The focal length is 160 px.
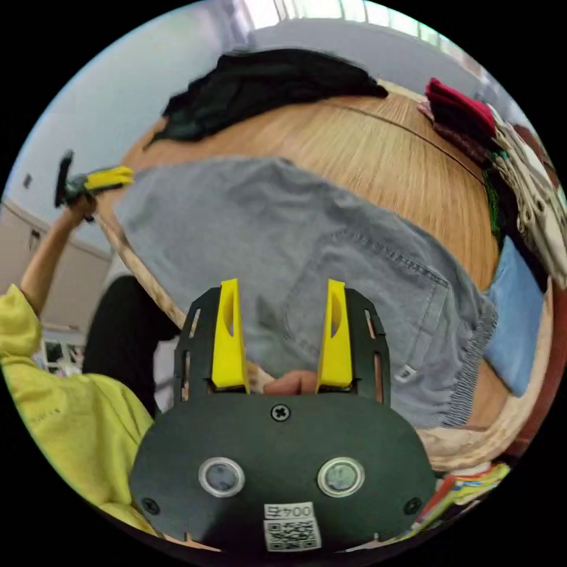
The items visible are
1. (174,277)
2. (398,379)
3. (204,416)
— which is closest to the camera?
(204,416)

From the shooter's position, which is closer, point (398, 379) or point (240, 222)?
point (398, 379)

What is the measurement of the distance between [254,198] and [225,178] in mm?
108

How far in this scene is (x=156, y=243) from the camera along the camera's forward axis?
291 mm

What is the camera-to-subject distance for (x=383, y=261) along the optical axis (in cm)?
20.7

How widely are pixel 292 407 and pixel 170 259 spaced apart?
334 millimetres

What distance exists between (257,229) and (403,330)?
26.3 cm

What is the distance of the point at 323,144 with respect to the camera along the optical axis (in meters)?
0.279

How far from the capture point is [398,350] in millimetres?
175

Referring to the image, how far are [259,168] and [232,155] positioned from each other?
0.432 feet

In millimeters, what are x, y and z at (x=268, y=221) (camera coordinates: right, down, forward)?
(-23, -109, 252)

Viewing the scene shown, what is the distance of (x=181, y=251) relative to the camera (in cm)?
27.7

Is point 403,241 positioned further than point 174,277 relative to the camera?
No

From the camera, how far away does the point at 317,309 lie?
0.218m

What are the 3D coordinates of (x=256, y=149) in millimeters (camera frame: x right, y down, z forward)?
(-62, -330, 305)

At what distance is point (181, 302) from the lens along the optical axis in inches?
10.18

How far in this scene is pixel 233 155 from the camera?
31.4 cm

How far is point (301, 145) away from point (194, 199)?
268 millimetres

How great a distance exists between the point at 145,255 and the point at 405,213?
53.2cm

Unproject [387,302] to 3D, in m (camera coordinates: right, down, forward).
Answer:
(0.142, 0.018, 0.196)

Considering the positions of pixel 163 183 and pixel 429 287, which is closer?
pixel 429 287

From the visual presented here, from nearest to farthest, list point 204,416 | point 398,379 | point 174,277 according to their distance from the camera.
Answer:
1. point 204,416
2. point 398,379
3. point 174,277

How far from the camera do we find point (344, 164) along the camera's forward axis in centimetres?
26.1
